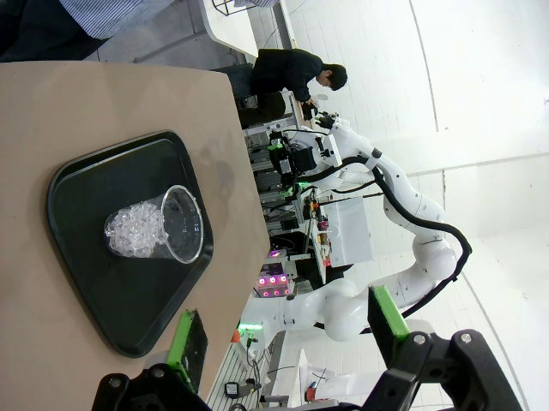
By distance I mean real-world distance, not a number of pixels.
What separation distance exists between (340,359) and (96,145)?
317.7 centimetres

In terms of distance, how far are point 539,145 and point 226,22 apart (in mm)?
4871

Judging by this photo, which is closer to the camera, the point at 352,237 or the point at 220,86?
the point at 220,86

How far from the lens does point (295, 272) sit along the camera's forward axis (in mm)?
3340

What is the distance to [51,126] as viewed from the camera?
27.1 cm

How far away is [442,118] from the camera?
3673 mm

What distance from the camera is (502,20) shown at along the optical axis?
2.81 metres

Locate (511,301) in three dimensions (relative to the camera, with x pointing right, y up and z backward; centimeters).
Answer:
(260.9, -90.5, -274.6)

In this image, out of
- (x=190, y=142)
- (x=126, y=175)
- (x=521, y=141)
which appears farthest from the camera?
(x=521, y=141)

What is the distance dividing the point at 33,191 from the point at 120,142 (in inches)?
6.21

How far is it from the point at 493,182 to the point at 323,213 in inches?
112.59

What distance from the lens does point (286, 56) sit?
2269 mm

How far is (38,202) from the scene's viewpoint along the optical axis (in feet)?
0.83

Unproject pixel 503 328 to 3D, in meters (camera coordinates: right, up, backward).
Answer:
(2.273, -1.088, -2.456)

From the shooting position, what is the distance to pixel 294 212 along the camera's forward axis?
2.99 metres

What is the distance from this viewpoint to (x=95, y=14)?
1.170 feet

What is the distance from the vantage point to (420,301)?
85.2 centimetres

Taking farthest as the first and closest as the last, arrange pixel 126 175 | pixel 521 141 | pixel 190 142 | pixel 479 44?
pixel 521 141, pixel 479 44, pixel 190 142, pixel 126 175

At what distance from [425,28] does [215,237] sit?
4.12 metres

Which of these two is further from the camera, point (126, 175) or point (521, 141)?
point (521, 141)

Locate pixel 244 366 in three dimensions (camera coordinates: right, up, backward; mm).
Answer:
(-127, -498, -986)

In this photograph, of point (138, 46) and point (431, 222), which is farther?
point (138, 46)

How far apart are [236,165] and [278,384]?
8.248 feet
